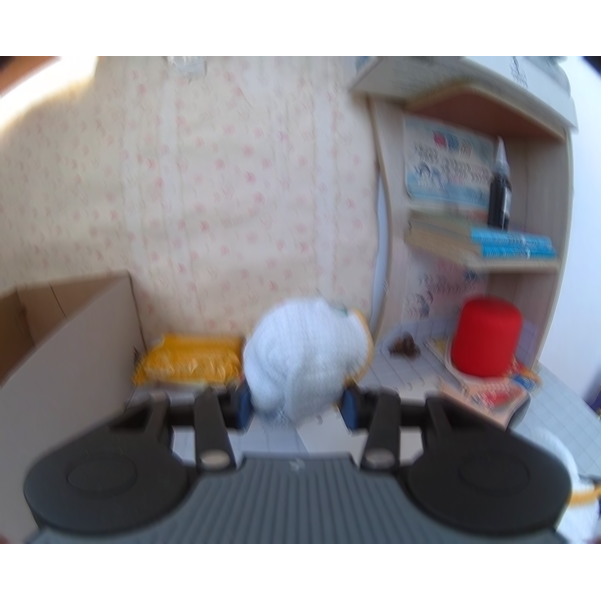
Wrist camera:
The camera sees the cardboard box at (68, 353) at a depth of 6.1 inches.
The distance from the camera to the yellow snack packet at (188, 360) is 10.5 inches.
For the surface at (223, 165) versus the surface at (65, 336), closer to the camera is the surface at (65, 336).
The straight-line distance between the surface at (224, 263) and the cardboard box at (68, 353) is 7.3 inches.
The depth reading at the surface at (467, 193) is 10.7 inches.
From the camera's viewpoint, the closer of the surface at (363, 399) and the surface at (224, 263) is the surface at (363, 399).
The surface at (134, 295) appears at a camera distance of 11.5 inches.
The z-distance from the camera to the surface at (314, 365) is 4.4 inches.
